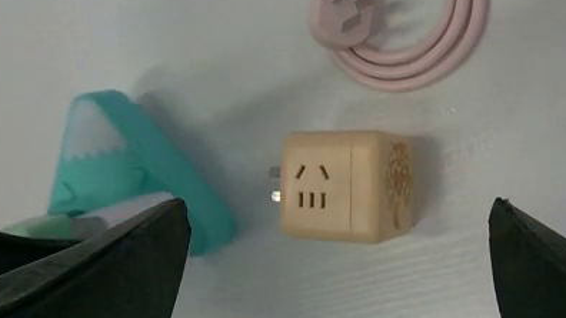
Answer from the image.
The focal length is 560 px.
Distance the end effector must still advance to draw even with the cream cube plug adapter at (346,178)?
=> 0.085 m
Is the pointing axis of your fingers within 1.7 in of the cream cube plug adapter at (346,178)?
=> no
